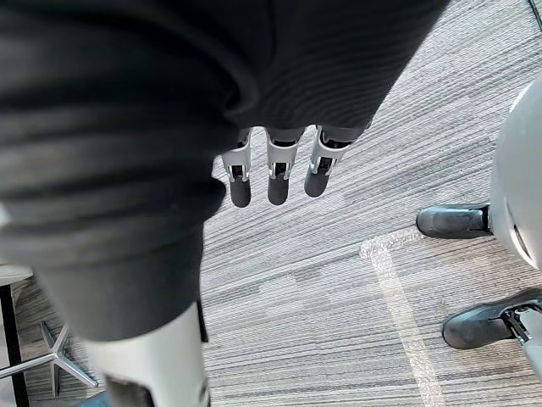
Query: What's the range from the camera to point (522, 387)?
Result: 17.2 inches
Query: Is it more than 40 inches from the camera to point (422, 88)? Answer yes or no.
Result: no
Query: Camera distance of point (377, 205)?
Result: 21.8 inches
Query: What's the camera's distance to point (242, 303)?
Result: 28.2 inches
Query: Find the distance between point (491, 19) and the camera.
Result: 18.3 inches
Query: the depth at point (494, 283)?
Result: 18.1 inches
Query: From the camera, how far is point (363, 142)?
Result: 22.3 inches
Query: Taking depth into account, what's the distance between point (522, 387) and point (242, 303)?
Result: 23.3 inches
